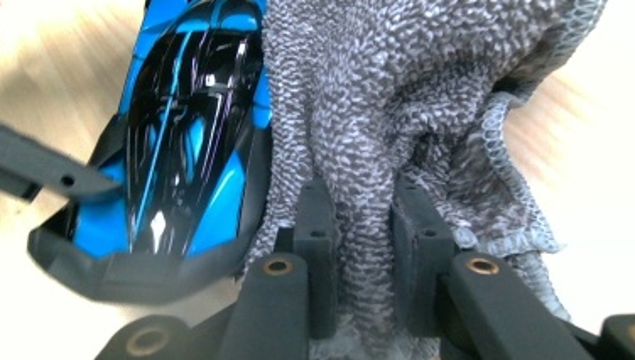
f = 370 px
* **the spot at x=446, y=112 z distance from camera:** 8.5 cm.
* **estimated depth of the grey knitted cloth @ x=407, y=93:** 8.6 cm.
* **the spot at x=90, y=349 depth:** 12.4 cm.
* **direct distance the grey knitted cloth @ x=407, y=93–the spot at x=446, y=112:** 1.0 cm.
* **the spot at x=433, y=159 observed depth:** 9.1 cm.
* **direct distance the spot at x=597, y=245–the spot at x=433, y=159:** 6.2 cm.
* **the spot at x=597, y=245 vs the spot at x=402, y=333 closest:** The spot at x=402, y=333.
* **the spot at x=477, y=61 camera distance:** 8.1 cm.
